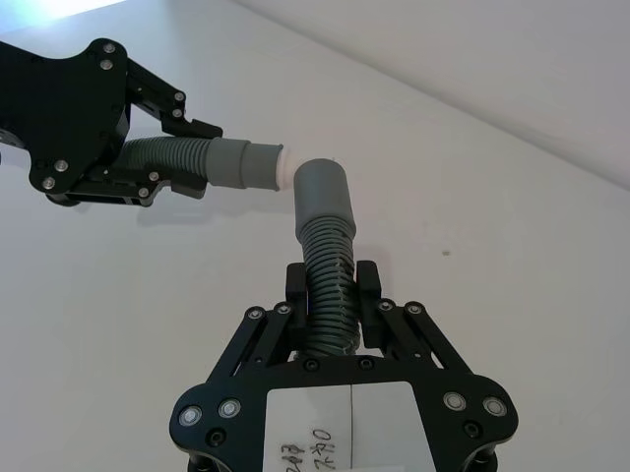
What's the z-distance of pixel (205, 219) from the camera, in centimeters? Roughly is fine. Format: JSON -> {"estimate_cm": 29}
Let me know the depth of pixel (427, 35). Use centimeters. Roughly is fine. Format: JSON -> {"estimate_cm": 35}
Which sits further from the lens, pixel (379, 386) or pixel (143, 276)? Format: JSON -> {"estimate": "pixel (143, 276)"}
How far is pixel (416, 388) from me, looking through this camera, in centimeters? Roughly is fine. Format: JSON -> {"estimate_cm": 11}
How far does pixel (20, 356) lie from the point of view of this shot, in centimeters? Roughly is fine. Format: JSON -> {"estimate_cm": 23}
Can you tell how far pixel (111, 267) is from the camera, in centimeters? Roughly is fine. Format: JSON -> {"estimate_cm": 27}
